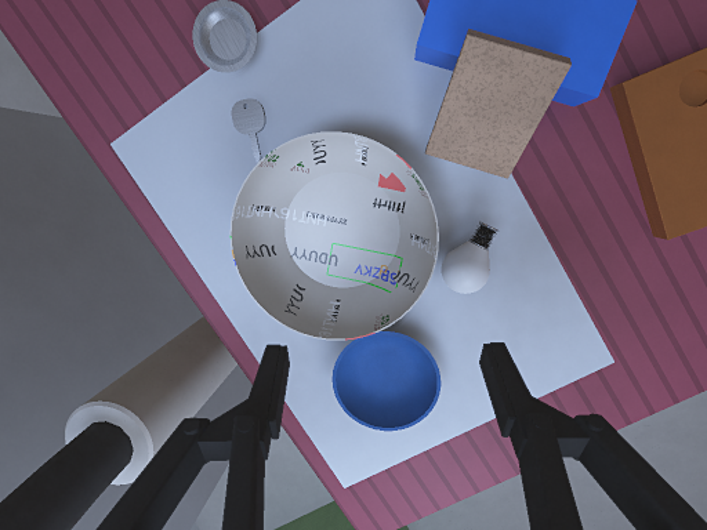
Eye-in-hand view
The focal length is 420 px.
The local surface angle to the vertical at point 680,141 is 90°.
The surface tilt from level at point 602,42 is 0°.
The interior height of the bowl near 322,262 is 5 centimetres.
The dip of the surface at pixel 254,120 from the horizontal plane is 1°.
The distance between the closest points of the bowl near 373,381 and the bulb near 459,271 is 5 centimetres.
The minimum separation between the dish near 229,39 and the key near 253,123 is 2 centimetres.
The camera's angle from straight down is 13°.
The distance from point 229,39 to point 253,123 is 6 centimetres.
